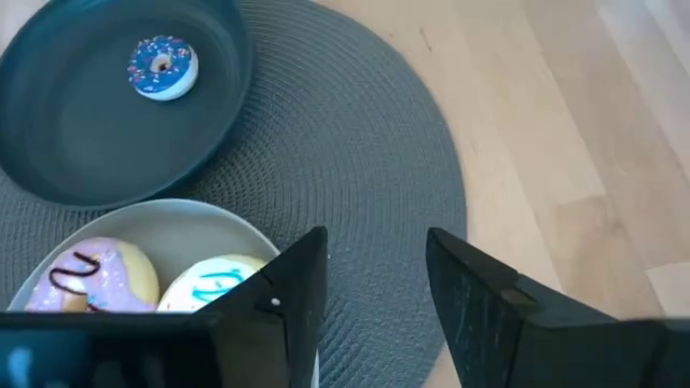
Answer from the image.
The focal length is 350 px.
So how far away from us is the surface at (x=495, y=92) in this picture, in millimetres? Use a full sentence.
The distance from the camera to the surface at (x=495, y=92) is 245 mm.
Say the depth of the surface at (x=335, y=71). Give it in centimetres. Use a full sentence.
In camera coordinates, the surface at (x=335, y=71) has a depth of 26 cm.
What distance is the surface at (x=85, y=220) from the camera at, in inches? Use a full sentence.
The camera is separated from the surface at (x=85, y=220) by 10 in.
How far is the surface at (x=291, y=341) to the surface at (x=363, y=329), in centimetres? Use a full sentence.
The surface at (x=291, y=341) and the surface at (x=363, y=329) are 15 cm apart.
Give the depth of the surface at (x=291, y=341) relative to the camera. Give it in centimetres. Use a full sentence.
In camera coordinates, the surface at (x=291, y=341) has a depth of 7 cm.
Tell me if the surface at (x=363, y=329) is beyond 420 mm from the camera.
No.
